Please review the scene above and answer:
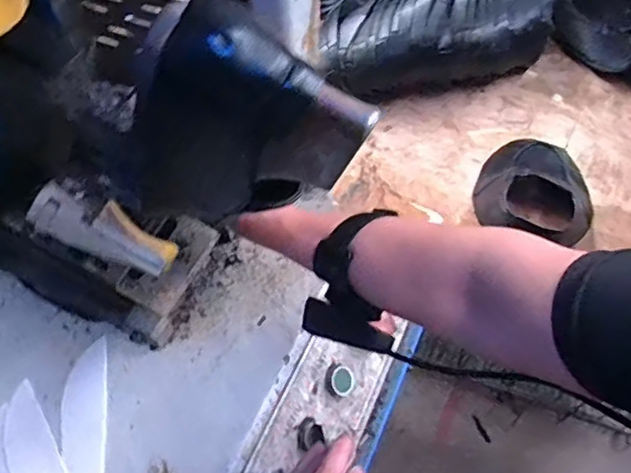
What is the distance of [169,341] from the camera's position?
573 millimetres

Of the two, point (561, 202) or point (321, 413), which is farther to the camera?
point (561, 202)

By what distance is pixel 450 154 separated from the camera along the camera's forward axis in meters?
0.982

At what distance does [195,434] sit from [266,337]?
11.4 centimetres

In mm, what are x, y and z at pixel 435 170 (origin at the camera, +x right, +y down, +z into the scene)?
(196, -111, 964)

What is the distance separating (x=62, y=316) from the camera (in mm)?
594

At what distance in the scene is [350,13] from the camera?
0.990 m

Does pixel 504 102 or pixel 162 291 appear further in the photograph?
pixel 504 102

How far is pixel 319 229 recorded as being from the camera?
44.7 centimetres

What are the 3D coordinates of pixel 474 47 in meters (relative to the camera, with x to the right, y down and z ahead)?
(0.263, -0.317, 0.975)

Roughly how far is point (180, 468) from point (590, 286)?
15.21 inches

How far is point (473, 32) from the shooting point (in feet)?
3.123

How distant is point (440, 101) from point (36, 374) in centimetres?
78.2

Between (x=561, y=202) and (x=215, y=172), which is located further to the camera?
(x=561, y=202)

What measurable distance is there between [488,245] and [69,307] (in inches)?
17.76

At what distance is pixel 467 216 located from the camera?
897 mm

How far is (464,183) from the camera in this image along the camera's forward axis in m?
0.954

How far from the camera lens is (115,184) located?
1.474ft

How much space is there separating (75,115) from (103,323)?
255 millimetres

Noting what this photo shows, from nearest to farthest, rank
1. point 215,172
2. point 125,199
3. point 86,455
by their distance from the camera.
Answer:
point 215,172 < point 125,199 < point 86,455

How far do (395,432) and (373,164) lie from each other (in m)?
0.690

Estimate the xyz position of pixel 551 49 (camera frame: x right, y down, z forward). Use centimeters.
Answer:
(43.5, -34.9, 109.4)

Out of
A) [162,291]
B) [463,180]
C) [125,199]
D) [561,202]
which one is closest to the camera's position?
[125,199]
